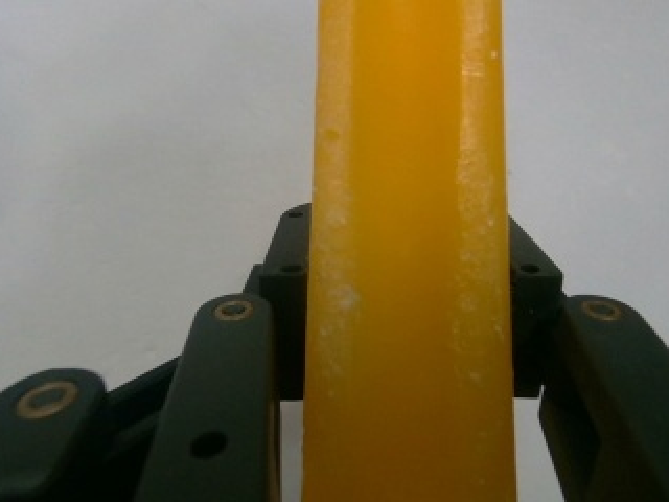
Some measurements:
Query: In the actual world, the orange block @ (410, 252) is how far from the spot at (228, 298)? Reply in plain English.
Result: A string stretched from the orange block @ (410, 252) to the spot at (228, 298) would measure 3.4 cm.
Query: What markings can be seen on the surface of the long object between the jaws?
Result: It has pale, whitish specks and scuffs running along it, mostly near its two sides.
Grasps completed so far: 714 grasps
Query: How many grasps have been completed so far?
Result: 714 grasps
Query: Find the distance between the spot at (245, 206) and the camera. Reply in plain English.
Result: The range from the camera to the spot at (245, 206) is 16.5 cm.
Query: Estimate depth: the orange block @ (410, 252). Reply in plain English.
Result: From where the picture was taken, the orange block @ (410, 252) is about 7.2 cm away.
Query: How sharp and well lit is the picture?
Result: The picture is a little soft and grainy, with dull, fairly even light.
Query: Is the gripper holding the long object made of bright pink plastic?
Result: No, the gripper is black.
